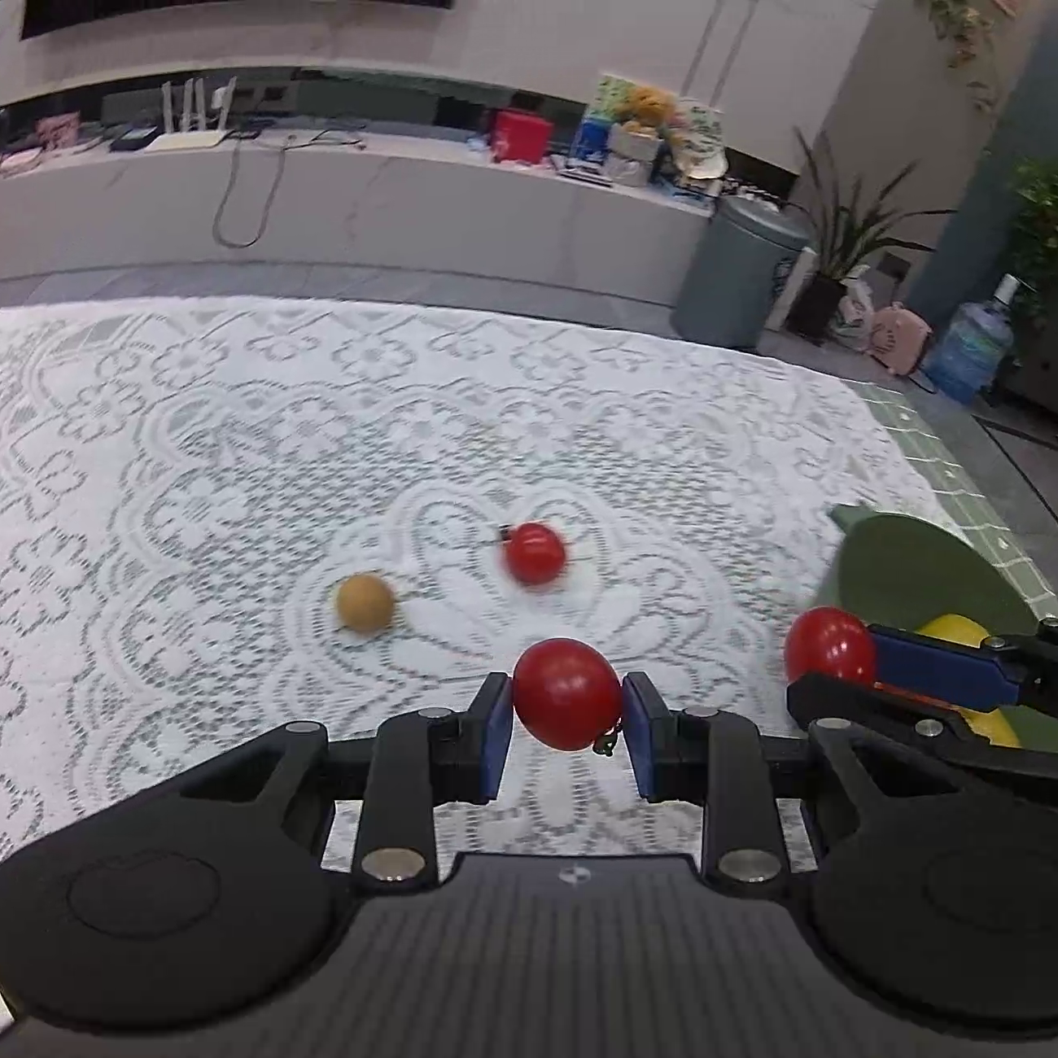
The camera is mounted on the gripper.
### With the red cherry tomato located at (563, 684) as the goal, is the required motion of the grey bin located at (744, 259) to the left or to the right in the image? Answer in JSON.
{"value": "left"}

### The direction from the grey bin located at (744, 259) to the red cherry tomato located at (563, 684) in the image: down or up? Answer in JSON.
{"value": "down"}

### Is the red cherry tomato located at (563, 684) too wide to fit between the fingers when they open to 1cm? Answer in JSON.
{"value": true}

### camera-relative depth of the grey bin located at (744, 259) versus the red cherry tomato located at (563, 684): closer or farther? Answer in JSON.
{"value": "farther"}

